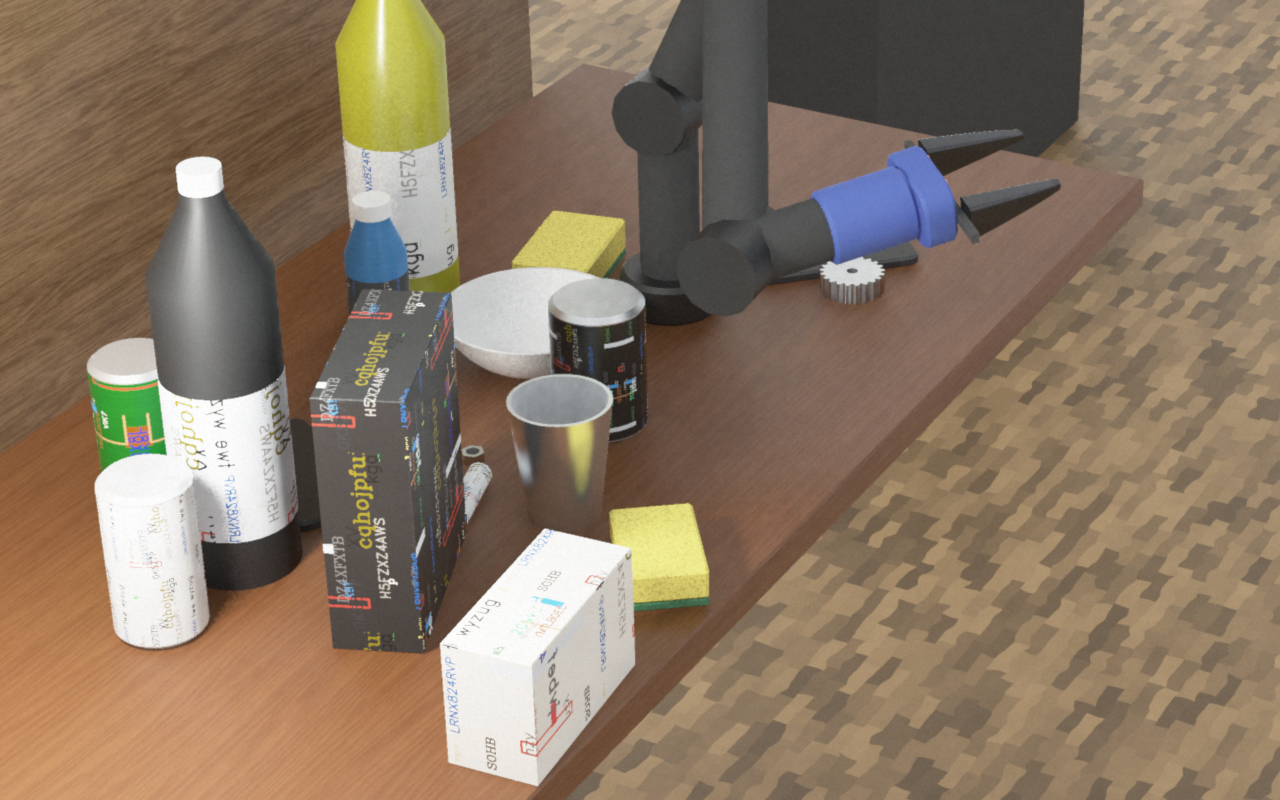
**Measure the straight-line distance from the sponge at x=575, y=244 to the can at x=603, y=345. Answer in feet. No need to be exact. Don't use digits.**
one foot

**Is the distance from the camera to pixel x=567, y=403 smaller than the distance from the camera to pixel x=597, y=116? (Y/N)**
Y

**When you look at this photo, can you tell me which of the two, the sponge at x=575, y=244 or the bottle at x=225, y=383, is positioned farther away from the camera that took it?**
the sponge

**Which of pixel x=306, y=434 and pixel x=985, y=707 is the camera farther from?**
pixel x=985, y=707

